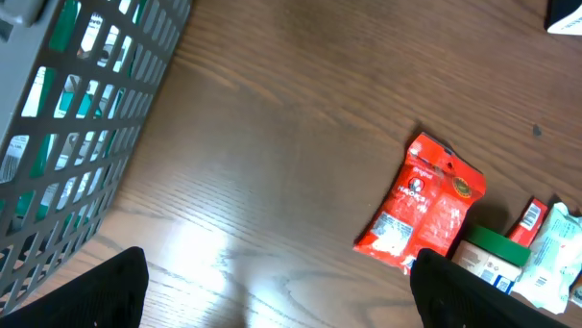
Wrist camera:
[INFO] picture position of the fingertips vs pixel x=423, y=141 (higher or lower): lower
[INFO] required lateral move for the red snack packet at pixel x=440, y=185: right
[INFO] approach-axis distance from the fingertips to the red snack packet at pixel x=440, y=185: 249 mm
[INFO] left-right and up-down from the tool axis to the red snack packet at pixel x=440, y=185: 196 mm to the right and 124 mm down
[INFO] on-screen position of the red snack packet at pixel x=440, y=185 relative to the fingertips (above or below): above
